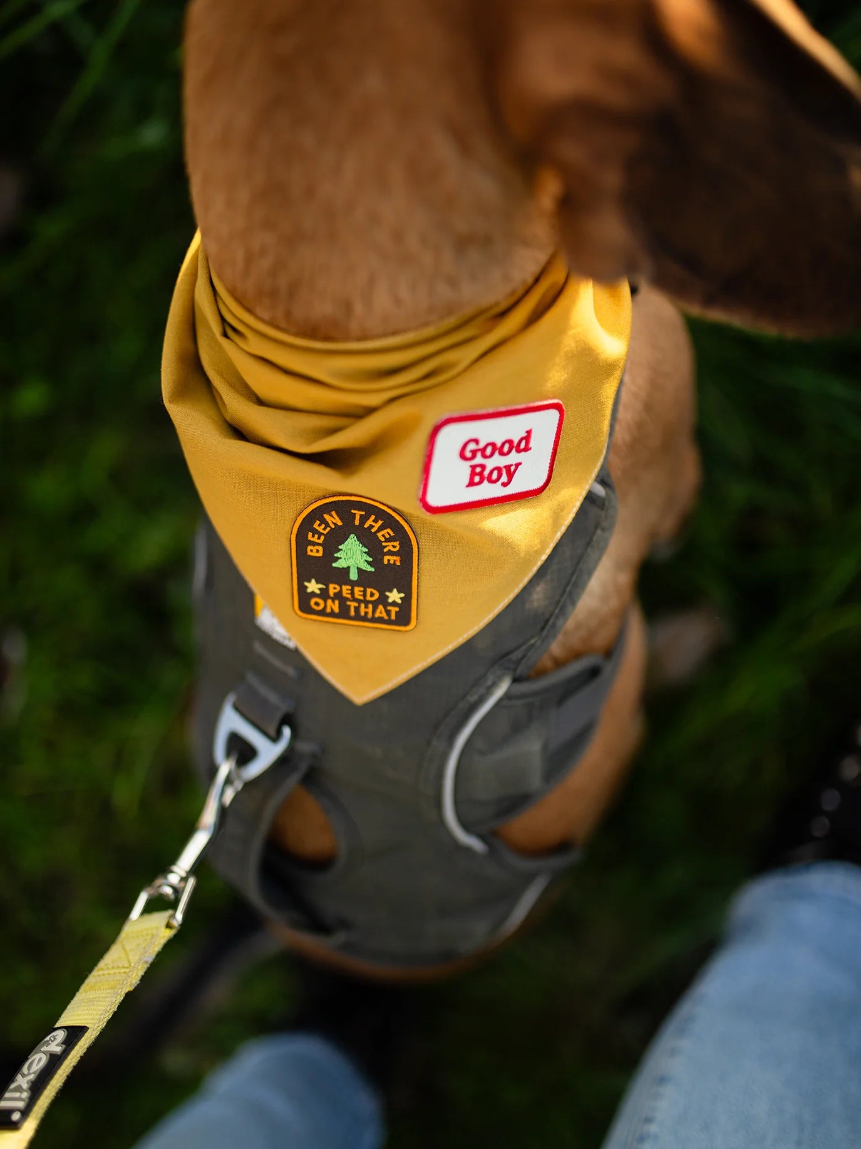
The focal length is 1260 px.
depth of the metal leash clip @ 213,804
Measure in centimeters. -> 62.6 cm
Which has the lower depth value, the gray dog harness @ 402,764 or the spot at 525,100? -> the spot at 525,100
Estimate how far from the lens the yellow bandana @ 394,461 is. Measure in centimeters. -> 53.4 cm
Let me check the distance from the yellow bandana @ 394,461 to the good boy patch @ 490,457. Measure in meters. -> 0.042 m
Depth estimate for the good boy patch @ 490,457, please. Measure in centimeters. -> 54.0 cm
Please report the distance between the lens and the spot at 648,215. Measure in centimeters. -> 47.3 cm
